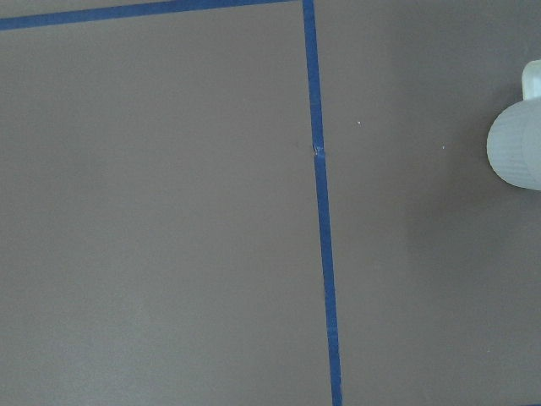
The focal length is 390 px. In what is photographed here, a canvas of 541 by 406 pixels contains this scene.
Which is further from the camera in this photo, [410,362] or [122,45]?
[410,362]

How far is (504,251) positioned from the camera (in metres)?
0.361

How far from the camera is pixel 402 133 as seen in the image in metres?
0.349

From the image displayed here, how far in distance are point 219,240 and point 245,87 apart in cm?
13.9

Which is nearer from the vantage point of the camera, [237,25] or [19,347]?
[237,25]

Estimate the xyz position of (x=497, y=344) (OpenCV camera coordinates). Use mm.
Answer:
(214, 132, 370)

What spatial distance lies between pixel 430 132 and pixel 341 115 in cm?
8.1

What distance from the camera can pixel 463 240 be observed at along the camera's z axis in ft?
1.182

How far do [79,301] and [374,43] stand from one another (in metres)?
0.355

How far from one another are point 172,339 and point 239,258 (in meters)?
0.102

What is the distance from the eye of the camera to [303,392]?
0.377m

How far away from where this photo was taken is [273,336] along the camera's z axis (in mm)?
370

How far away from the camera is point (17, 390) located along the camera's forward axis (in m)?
0.378

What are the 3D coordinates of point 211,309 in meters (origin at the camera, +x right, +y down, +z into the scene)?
(-0.055, 0.098, 0.368)

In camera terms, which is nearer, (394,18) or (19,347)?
(394,18)

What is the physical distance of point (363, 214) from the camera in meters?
0.358

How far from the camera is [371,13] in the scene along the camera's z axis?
0.338m

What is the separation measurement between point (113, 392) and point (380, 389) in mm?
257

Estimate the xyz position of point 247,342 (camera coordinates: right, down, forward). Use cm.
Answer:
(-2.2, 13.0, 37.1)

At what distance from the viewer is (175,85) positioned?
0.345m

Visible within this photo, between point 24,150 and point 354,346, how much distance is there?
1.156ft
